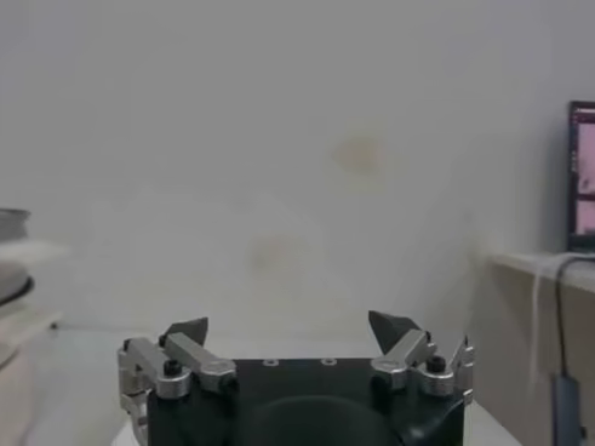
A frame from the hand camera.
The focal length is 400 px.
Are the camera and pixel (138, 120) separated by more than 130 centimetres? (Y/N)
N
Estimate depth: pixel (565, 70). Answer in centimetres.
around 73.6 centimetres
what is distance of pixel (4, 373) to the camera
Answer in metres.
around 0.328 metres
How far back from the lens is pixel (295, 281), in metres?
around 0.702 metres
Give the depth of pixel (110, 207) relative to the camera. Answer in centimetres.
around 66.8 centimetres
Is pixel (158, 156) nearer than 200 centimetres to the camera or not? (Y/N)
Y
